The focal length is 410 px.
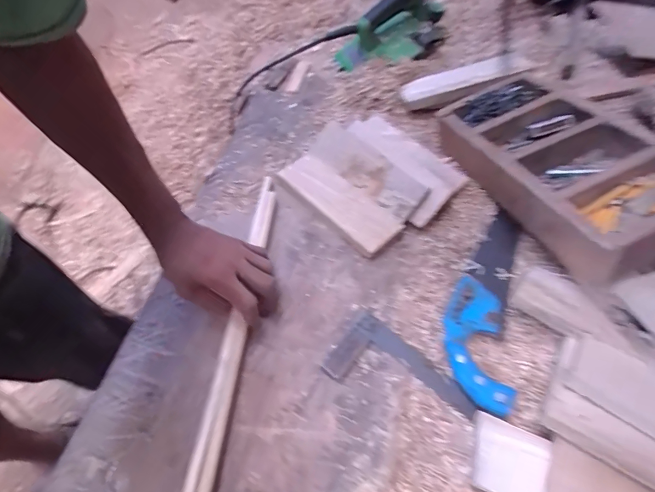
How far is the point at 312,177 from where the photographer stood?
0.652 meters

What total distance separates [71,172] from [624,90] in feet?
5.315

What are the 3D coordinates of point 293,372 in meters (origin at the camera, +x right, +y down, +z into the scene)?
(-0.041, 0.153, 0.496)

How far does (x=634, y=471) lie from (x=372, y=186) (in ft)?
1.492

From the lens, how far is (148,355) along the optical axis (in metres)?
0.501

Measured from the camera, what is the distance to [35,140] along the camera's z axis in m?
1.520

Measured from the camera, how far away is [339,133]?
0.661 meters

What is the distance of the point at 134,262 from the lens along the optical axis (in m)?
1.316

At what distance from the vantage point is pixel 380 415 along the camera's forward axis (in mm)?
483

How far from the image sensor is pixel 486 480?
436 millimetres

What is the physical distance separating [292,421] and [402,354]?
0.522 ft

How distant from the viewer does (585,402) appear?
429 millimetres

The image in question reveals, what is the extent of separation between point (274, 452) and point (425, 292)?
29.0 centimetres

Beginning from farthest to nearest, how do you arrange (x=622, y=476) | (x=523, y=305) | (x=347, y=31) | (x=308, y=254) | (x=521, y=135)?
1. (x=347, y=31)
2. (x=521, y=135)
3. (x=308, y=254)
4. (x=523, y=305)
5. (x=622, y=476)

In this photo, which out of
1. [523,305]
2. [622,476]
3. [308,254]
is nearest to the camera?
[622,476]

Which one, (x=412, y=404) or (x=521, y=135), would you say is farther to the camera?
(x=521, y=135)

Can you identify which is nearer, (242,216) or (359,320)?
(359,320)

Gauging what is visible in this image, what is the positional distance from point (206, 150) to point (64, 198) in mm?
635

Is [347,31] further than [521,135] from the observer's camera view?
Yes

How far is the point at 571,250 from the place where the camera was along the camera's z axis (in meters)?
0.545

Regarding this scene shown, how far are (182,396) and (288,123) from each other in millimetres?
469

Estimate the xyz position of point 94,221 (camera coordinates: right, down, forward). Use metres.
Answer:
(-0.812, -0.087, 1.428)

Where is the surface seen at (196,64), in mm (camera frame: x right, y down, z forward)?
(-392, -543, 1227)
